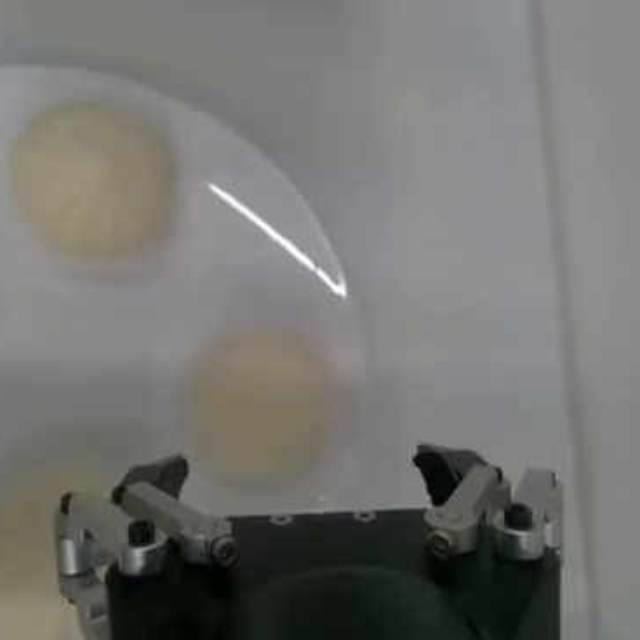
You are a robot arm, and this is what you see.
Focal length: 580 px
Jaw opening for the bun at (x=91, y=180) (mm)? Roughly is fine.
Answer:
about 85 mm
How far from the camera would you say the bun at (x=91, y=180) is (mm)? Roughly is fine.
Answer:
about 308 mm
